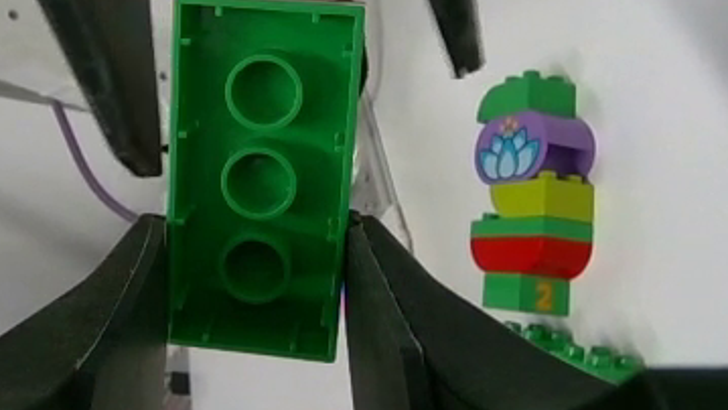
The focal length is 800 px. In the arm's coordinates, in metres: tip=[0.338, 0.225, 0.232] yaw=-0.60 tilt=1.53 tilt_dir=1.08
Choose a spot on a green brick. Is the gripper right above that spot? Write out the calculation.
Green brick: at (260, 206)
Going straight down, the gripper lands at: (259, 229)
Offset right in the picture ≈ 0.011 m
Offset up in the picture ≈ -0.001 m
Picture right, in the arm's axes = (cos(yaw), sin(yaw)) = (cos(-0.60), sin(-0.60)) = (0.825, -0.565)
Picture up, in the arm's axes = (-sin(yaw), cos(yaw)) = (0.565, 0.825)
Move = offset right × picture right + offset up × picture up = 0.011 × (0.825, -0.565) + (-0.001) × (0.565, 0.825) = (0.009, -0.007) m
Target = tip + move = (0.338, 0.225) + (0.009, -0.007) = (0.347, 0.218) m
Length of the move = √(0.009² + (-0.007)²) = 0.011 m
Lined up (within 0.02 m)? 0.011 < 0.02, so yes
